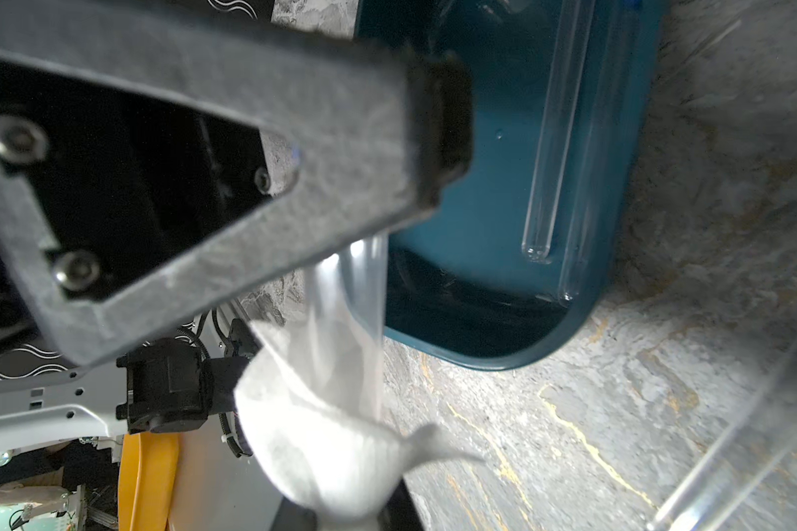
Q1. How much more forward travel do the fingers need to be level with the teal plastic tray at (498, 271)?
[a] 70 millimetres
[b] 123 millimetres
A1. b

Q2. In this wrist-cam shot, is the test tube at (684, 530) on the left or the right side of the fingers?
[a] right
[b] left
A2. a

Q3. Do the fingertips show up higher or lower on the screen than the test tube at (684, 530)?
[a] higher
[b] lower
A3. a

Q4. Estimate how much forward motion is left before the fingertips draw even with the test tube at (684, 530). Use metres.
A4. 0.019 metres

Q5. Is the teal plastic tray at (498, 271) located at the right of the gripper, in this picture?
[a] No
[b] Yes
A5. b

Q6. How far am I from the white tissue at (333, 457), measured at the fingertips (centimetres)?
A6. 2.7 centimetres

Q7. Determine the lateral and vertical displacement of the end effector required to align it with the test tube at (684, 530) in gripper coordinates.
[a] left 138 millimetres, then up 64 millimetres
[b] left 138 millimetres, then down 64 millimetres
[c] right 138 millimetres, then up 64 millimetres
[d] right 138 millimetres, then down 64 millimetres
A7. d

